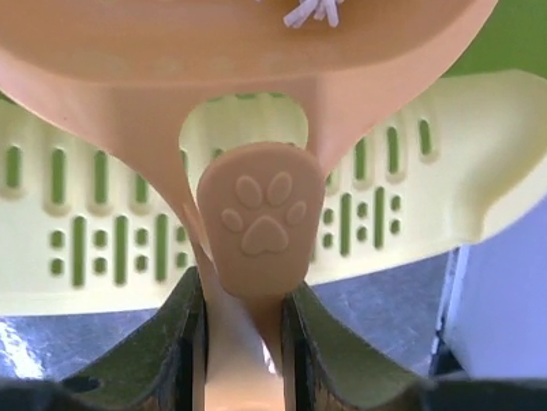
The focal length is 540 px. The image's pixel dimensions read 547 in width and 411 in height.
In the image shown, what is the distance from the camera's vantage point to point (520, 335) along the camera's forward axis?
1.292 feet

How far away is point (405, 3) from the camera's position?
0.099 metres

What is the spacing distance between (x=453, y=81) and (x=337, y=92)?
11.0 cm

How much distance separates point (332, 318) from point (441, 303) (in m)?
0.300

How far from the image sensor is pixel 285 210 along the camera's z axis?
10.1 cm

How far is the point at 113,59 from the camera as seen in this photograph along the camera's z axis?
0.088 metres

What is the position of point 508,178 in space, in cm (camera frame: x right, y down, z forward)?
(8.0, -0.9, 18.6)

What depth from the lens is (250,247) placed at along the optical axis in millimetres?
104

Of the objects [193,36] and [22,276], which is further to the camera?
[22,276]

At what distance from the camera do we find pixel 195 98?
89 mm

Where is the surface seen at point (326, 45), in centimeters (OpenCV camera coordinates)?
(0.9, -2.9, 9.6)

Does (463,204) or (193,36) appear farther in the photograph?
(463,204)

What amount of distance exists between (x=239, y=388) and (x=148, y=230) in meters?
0.061

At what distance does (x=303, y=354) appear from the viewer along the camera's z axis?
9.1 cm

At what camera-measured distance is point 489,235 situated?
0.647 ft

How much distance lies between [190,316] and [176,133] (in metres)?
0.038

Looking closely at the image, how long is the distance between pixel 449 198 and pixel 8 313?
0.508ft

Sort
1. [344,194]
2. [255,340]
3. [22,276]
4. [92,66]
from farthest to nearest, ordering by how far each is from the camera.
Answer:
[344,194] > [22,276] > [255,340] > [92,66]

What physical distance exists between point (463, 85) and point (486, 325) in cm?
30.4

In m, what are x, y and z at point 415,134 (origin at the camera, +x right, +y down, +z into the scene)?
(0.048, -0.024, 0.183)

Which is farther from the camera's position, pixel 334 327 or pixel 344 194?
pixel 344 194

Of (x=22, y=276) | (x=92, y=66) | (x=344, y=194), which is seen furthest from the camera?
(x=344, y=194)

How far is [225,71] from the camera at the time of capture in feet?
0.295
